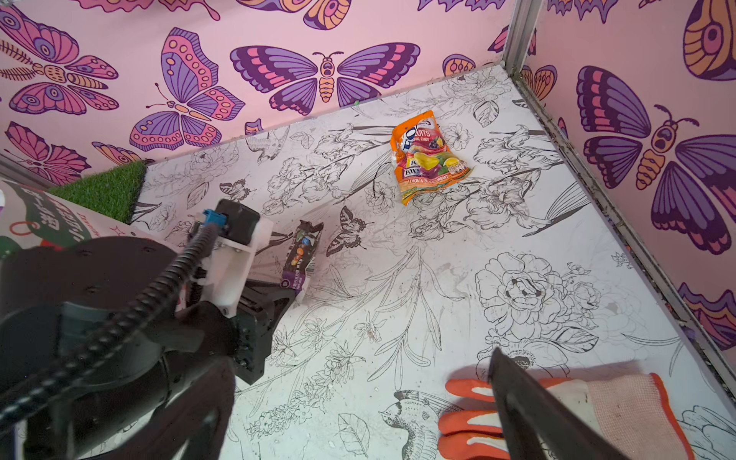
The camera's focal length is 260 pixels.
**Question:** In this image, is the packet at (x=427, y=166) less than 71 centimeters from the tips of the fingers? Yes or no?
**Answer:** yes

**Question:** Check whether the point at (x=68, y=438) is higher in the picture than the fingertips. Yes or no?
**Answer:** no

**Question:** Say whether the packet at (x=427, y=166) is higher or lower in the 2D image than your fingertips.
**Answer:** higher

